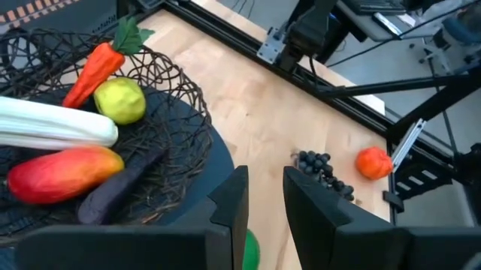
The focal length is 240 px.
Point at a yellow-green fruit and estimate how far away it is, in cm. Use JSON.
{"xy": [120, 101], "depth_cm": 36.0}
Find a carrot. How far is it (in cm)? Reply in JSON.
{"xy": [95, 67], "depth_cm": 35.8}
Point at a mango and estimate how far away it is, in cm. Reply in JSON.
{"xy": [65, 172], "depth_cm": 28.6}
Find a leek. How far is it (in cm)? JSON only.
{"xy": [55, 128], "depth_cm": 29.8}
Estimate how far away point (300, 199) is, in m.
0.081
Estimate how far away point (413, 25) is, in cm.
119.0
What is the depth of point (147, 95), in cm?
45.6
